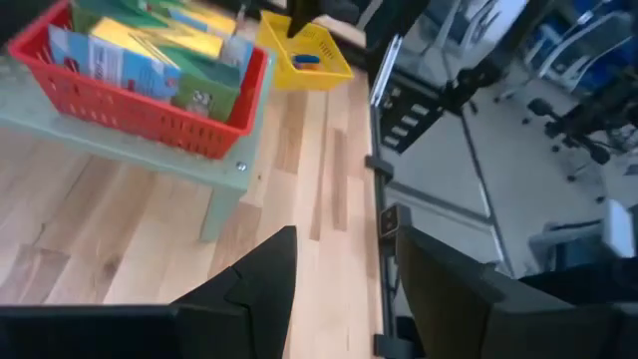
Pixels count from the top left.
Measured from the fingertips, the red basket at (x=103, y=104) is 0.218 meters away.
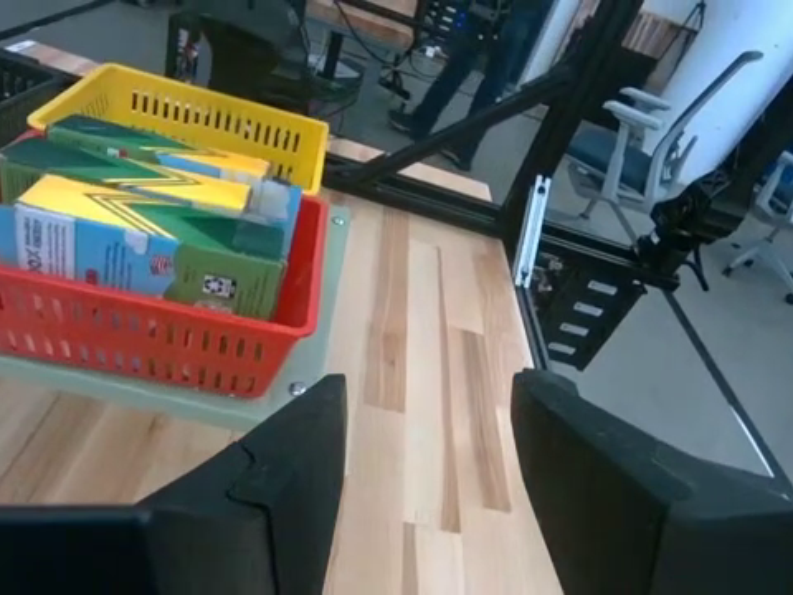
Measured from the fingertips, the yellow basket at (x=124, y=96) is 0.354 meters away.
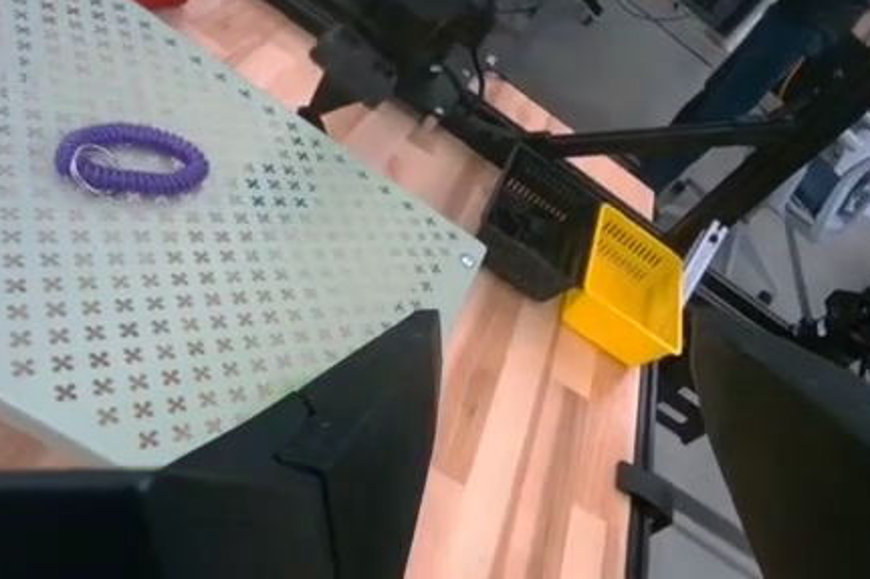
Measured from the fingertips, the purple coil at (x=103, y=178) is 0.252 meters away.
